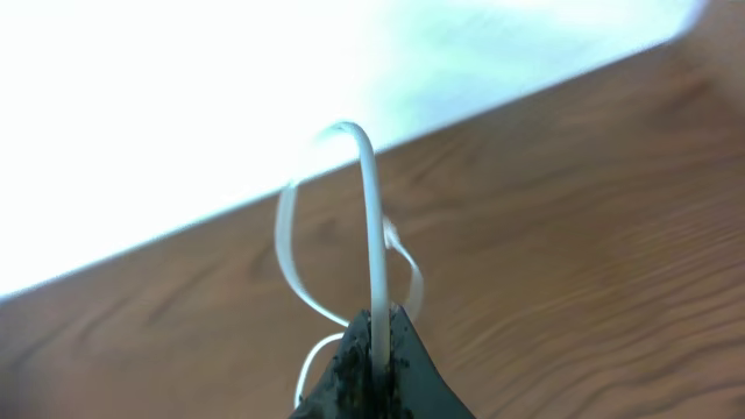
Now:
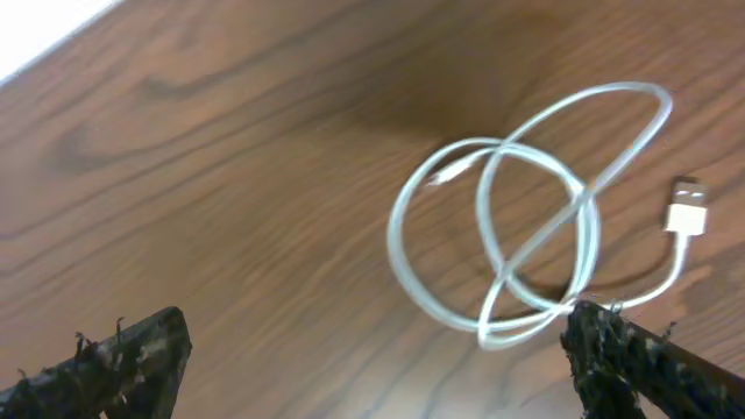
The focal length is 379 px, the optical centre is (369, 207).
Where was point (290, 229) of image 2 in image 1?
[473, 299]
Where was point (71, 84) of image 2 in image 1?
[344, 184]
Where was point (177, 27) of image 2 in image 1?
[417, 166]
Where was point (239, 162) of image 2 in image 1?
[445, 251]
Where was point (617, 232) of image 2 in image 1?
[698, 348]
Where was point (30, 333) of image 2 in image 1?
[284, 327]
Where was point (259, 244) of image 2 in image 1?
[450, 304]
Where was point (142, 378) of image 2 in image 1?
on the gripper
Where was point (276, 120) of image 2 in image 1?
[473, 232]
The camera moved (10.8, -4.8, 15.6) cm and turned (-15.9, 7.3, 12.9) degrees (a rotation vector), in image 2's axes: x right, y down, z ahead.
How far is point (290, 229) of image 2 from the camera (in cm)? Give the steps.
Same point in image 1: (473, 299)
Lens distortion: small
With the camera's turn undone = (473, 299) rotated by (15.9, -7.3, -12.9) degrees = (427, 173)
Parallax in x = 427 - 290 = 137 px
Pixels from centre = 427 - 369 = 58 px
Depth = (focal length * move right - pixels from centre * move ahead) / parallax = (379 * 10.8 - 58 * 15.6) / 137 = (4093.2 - 904.8) / 137 = 3188.4 / 137 = 23.3 cm
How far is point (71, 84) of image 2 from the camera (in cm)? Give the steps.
Same point in image 1: (344, 184)
Lens distortion: small
With the camera's turn undone = (344, 184) rotated by (15.9, -7.3, -12.9) degrees = (275, 86)
Parallax in x = 275 - 71 = 204 px
Pixels from centre = 275 - 369 = -94 px
Depth = (focal length * move right - pixels from centre * move ahead) / parallax = (379 * 10.8 - (-94) * 15.6) / 204 = (4093.2 - (-1466.4)) / 204 = 5559.6 / 204 = 27.3 cm
